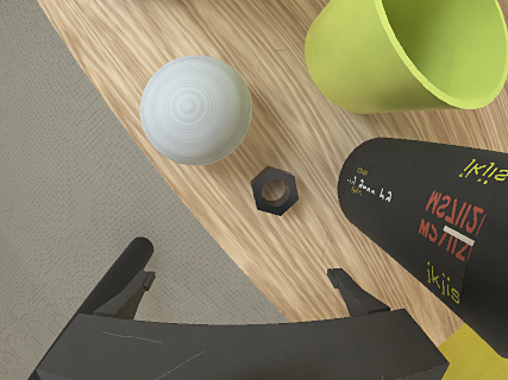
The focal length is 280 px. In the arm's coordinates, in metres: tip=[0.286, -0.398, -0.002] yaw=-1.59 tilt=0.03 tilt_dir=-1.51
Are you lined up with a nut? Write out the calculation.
Nut: at (280, 202)
Going straight down, the gripper lands at: (239, 248)
Offset right in the image ≈ 0.024 m
Offset up in the image ≈ 0.033 m
Image right, in the arm's axes = (cos(yaw), sin(yaw)) = (cos(-1.59), sin(-1.59)) = (-0.019, -1.000)
Image up, in the arm's axes = (-sin(yaw), cos(yaw)) = (1.000, -0.019)
Move = offset right × image right + offset up × image up = 0.024 × (-0.019, -1.000) + 0.033 × (1.000, -0.019) = (0.033, -0.025) m
Goal = tip + move = (0.286, -0.398) + (0.033, -0.025) = (0.319, -0.423) m
Distance to move = √(0.033² + (-0.025)²) = 0.041 m
Lined up (within 0.02 m)? 0.041 ≥ 0.02, so no
